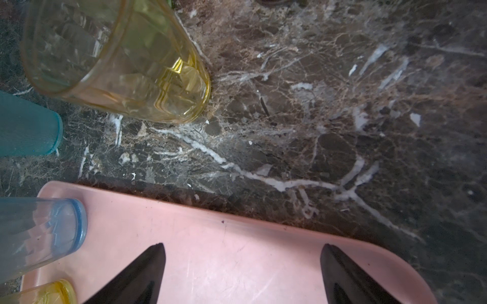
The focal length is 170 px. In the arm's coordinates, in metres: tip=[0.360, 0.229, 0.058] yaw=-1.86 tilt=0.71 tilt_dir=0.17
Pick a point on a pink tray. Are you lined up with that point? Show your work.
Pink tray: at (237, 259)
Going straight down, the gripper lands at: (258, 235)
Error right in the picture ≈ -0.018 m
Error up in the picture ≈ -0.018 m
Picture right, in the arm's axes = (cos(yaw), sin(yaw)) = (cos(-1.86), sin(-1.86)) = (-0.285, -0.958)
Picture up, in the arm's axes = (-sin(yaw), cos(yaw)) = (0.958, -0.285)
Move = error right * picture right + error up * picture up = -0.018 * (-0.285, -0.958) + (-0.018) * (0.958, -0.285) = (-0.012, 0.022) m
Target = tip + move = (0.360, 0.229) + (-0.012, 0.022) = (0.348, 0.251) m
Distance to move = sqrt((-0.012)^2 + 0.022^2) = 0.025 m
Lined up (within 0.02 m)? 0.025 >= 0.02, so no
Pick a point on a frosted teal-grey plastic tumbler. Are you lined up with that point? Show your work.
Frosted teal-grey plastic tumbler: at (43, 129)
Going straight down, the gripper lands at: (258, 235)
Error right in the picture ≈ -0.267 m
Error up in the picture ≈ 0.103 m
Picture right, in the arm's axes = (cos(yaw), sin(yaw)) = (cos(-1.86), sin(-1.86)) = (-0.285, -0.958)
Picture up, in the arm's axes = (-sin(yaw), cos(yaw)) = (0.958, -0.285)
Move = error right * picture right + error up * picture up = -0.267 * (-0.285, -0.958) + 0.103 * (0.958, -0.285) = (0.175, 0.226) m
Target = tip + move = (0.360, 0.229) + (0.175, 0.226) = (0.535, 0.455) m
Distance to move = sqrt(0.175^2 + 0.226^2) = 0.286 m
Lined up (within 0.02 m)? 0.286 >= 0.02, so no
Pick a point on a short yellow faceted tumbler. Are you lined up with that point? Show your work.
Short yellow faceted tumbler: at (110, 56)
Going straight down, the gripper lands at: (258, 235)
Error right in the picture ≈ -0.041 m
Error up in the picture ≈ 0.089 m
Picture right, in the arm's axes = (cos(yaw), sin(yaw)) = (cos(-1.86), sin(-1.86)) = (-0.285, -0.958)
Picture up, in the arm's axes = (-sin(yaw), cos(yaw)) = (0.958, -0.285)
Move = error right * picture right + error up * picture up = -0.041 * (-0.285, -0.958) + 0.089 * (0.958, -0.285) = (0.097, 0.014) m
Target = tip + move = (0.360, 0.229) + (0.097, 0.014) = (0.457, 0.243) m
Distance to move = sqrt(0.097^2 + 0.014^2) = 0.098 m
Lined up (within 0.02 m)? 0.098 >= 0.02, so no
